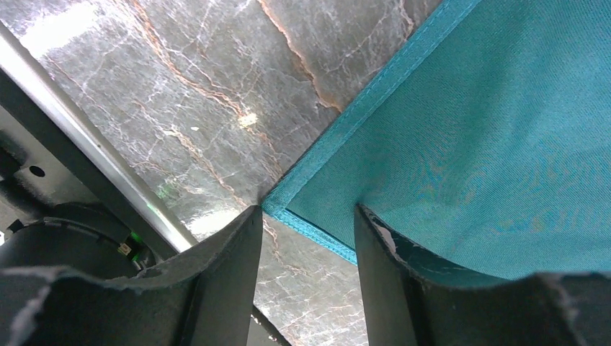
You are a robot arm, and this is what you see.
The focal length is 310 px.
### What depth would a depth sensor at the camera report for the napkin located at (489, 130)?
12.1 centimetres

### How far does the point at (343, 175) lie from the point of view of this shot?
13.8 centimetres

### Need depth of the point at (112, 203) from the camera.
14.9 centimetres

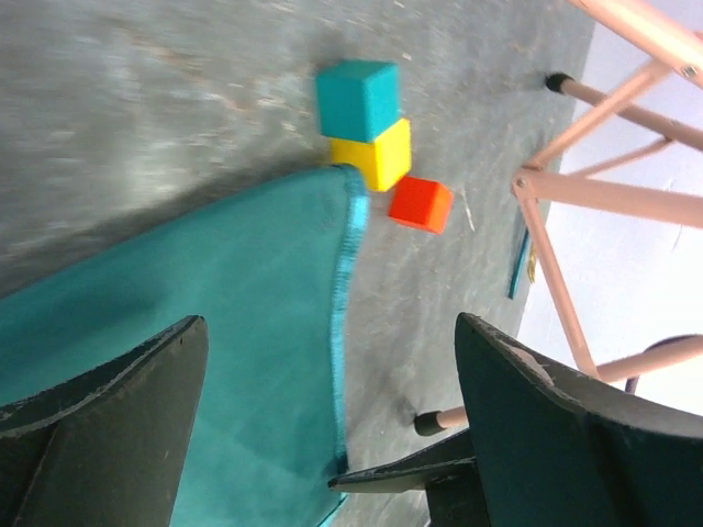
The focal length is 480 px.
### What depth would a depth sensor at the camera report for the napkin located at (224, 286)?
17.3 centimetres

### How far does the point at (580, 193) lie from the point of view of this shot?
31.3 centimetres

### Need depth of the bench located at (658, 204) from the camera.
29.3 centimetres

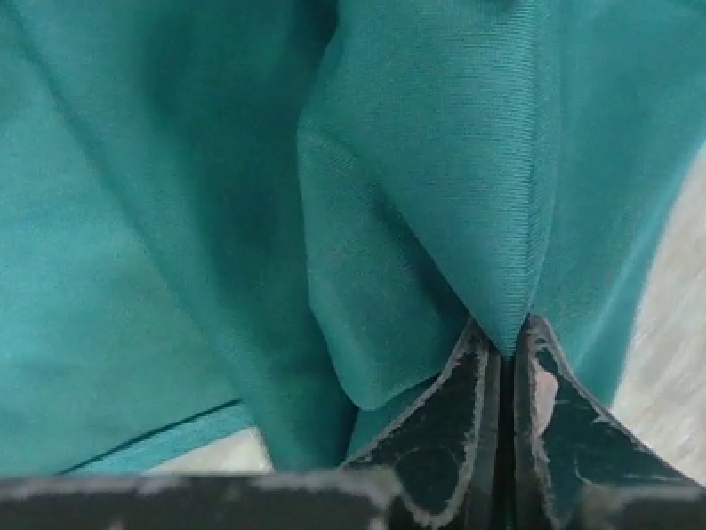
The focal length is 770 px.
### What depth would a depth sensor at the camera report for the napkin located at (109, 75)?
17.2 centimetres

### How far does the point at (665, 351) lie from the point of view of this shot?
29.0 centimetres

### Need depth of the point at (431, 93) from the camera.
13.7 centimetres

